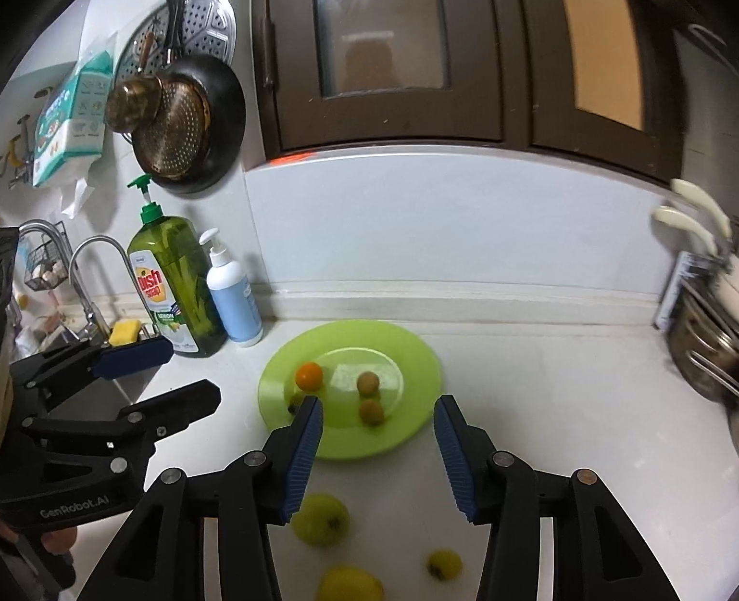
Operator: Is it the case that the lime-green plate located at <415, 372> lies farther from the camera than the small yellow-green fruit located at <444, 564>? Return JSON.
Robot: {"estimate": true}
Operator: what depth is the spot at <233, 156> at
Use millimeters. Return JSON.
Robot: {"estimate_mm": 354}
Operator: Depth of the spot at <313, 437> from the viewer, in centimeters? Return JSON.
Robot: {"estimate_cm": 9.3}
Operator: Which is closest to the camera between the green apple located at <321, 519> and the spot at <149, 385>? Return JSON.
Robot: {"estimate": "green apple located at <321, 519>"}
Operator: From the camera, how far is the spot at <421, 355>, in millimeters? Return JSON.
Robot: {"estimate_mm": 365}
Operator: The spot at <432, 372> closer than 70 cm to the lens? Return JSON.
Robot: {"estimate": true}
